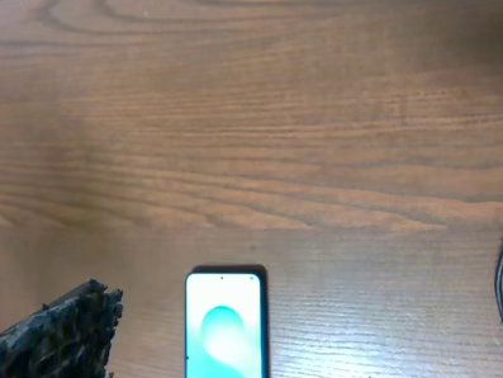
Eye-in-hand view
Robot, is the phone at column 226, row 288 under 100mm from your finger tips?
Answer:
no
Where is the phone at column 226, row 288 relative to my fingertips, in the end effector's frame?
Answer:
left 65mm, down 182mm, forward 203mm
